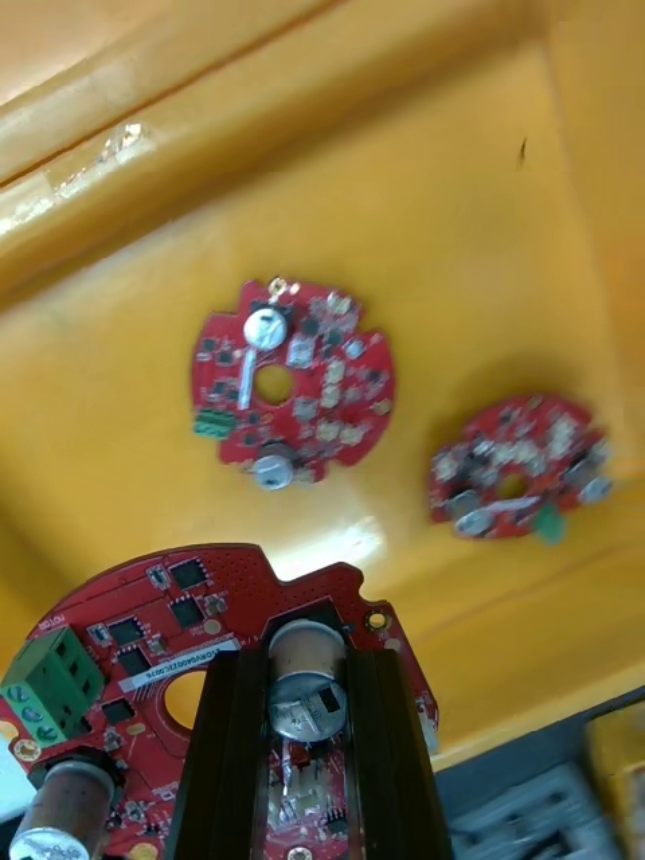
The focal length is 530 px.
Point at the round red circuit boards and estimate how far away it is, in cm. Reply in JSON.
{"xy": [337, 391], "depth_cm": 23.0}
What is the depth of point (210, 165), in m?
0.181
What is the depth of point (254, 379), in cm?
23.6
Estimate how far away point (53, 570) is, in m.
0.269
